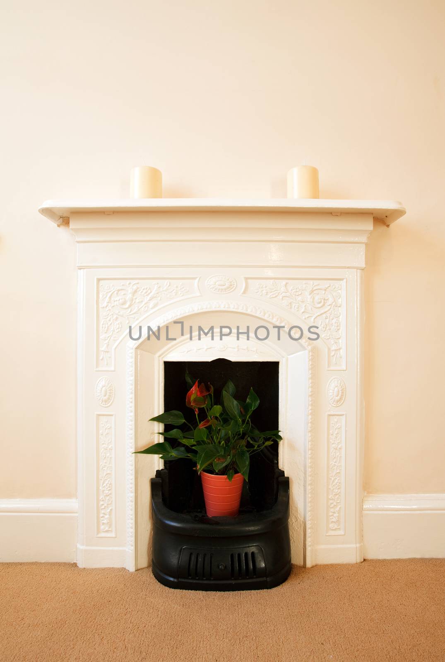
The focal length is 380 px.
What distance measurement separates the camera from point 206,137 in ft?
5.17

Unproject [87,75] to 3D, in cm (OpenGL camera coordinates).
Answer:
(-55, 105, -157)

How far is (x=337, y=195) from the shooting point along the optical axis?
5.24 ft

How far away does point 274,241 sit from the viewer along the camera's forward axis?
1500 mm

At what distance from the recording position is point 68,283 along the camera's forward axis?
1.58 metres

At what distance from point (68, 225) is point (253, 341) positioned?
91cm

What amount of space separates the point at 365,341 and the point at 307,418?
1.33ft

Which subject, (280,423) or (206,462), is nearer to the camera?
(206,462)

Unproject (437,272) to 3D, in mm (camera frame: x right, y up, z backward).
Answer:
(906, 245, -1604)

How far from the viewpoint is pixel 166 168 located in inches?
62.0

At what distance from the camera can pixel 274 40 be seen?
1576 mm

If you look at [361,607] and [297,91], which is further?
[297,91]

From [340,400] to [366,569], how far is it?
2.19ft

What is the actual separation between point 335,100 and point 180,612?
201cm

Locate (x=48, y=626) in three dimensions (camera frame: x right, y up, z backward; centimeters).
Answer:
(-56, -94, -122)

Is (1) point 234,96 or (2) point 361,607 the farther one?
(1) point 234,96

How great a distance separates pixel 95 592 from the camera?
4.47 ft

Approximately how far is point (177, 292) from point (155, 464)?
27.9 inches

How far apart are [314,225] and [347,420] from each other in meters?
0.79

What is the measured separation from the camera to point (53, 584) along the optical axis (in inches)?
56.1

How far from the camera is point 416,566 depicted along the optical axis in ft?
5.00
